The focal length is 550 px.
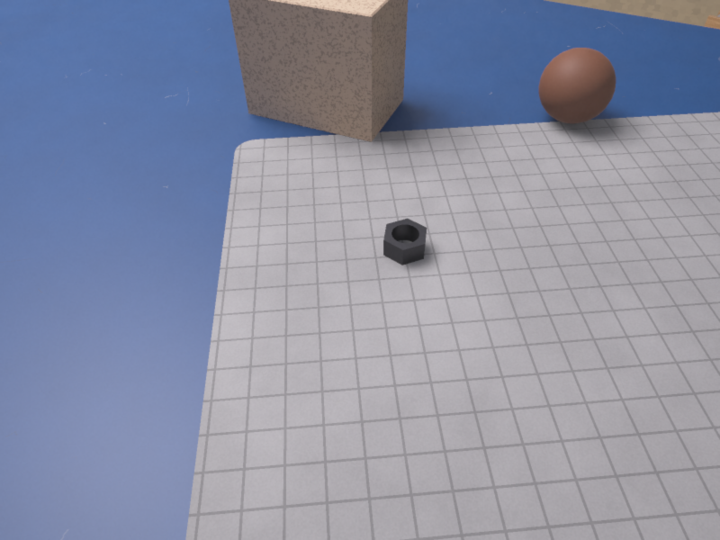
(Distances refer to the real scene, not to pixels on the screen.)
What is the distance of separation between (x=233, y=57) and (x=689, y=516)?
38.7 centimetres

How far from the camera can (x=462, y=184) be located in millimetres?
297

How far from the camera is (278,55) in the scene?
31.1 cm

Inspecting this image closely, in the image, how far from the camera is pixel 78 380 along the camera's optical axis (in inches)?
8.47

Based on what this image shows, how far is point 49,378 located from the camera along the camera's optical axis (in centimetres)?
21.6

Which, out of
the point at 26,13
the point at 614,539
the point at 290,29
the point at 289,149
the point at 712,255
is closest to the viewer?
the point at 614,539

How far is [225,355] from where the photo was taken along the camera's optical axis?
0.22 meters

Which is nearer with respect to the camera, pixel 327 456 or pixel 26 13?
pixel 327 456

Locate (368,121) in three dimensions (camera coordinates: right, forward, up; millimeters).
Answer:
(5, 316, 86)

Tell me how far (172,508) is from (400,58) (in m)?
0.27

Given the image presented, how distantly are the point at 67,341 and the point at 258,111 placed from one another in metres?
0.18

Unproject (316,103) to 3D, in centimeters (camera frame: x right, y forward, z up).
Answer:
(-2.6, 32.2, 9.8)

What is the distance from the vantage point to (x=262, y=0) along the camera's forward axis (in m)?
0.29

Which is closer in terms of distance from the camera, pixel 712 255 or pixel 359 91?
pixel 712 255

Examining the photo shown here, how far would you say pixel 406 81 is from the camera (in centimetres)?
37.8

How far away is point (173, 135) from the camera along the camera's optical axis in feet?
1.10

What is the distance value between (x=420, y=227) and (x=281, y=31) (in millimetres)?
138
